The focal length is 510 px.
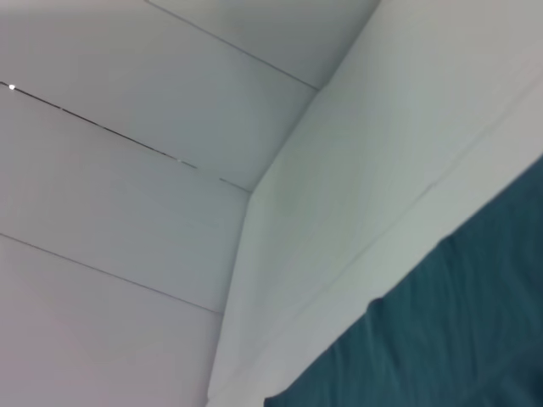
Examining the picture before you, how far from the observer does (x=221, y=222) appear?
4.454 ft

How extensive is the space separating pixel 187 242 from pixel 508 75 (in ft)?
3.036

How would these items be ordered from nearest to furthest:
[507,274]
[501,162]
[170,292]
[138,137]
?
[507,274] < [501,162] < [170,292] < [138,137]

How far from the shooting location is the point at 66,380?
981mm

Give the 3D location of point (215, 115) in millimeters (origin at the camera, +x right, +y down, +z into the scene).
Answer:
(-152, -223, 1274)

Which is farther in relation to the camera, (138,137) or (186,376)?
(138,137)

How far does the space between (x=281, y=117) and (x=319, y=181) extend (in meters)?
0.377

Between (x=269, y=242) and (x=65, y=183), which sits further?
(x=65, y=183)

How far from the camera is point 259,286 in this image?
101.1cm

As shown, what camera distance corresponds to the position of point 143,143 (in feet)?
4.521

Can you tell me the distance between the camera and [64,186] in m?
1.220

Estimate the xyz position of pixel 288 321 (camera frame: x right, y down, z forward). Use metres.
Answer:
(0.019, 0.177, 0.784)

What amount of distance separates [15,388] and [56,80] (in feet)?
2.375

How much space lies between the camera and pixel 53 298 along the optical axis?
1.062m

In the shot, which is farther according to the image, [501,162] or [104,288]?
[104,288]

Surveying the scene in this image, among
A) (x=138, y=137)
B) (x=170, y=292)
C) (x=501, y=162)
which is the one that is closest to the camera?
(x=501, y=162)

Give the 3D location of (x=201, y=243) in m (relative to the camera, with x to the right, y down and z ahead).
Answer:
(-0.188, 0.096, 1.291)

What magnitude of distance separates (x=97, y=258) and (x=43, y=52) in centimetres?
50.4

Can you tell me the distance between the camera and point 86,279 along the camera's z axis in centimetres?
111.6

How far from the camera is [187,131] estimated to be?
132.2 centimetres

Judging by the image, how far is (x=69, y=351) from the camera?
39.96 inches

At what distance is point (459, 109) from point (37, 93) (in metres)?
1.115

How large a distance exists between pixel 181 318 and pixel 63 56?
671mm
